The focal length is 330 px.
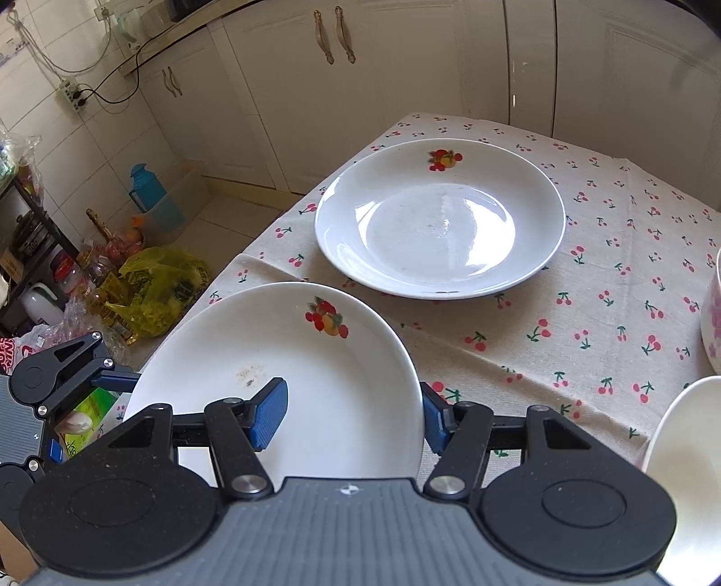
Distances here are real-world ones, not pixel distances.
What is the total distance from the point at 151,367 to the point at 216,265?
1.103m

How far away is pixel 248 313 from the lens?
0.179 metres

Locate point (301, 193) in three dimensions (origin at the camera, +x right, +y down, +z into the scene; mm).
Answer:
(-168, -406, 1125)

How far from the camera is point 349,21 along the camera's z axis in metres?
0.499

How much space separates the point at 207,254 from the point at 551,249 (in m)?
1.276

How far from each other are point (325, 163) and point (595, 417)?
0.944m

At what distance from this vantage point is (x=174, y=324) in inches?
39.59

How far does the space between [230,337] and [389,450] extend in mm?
109

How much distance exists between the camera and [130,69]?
0.932 m

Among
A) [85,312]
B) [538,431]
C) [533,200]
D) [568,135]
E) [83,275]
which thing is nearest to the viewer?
[538,431]

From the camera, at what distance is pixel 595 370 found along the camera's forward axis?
0.153 metres

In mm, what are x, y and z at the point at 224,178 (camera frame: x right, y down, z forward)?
(-562, -589, 1358)

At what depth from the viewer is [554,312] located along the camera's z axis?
181 millimetres

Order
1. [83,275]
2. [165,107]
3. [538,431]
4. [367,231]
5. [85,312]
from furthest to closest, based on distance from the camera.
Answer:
[165,107] > [83,275] > [85,312] > [367,231] > [538,431]

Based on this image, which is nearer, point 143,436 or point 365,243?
point 143,436

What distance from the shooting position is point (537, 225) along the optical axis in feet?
0.673

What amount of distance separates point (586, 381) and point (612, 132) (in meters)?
0.516

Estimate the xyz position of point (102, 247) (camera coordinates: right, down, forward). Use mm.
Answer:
(-1059, -266, 1140)

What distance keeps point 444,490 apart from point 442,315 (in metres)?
0.153

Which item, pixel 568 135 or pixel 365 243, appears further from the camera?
pixel 568 135

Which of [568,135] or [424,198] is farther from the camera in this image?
[568,135]

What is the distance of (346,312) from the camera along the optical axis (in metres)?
0.157

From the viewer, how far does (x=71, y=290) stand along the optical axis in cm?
101.0
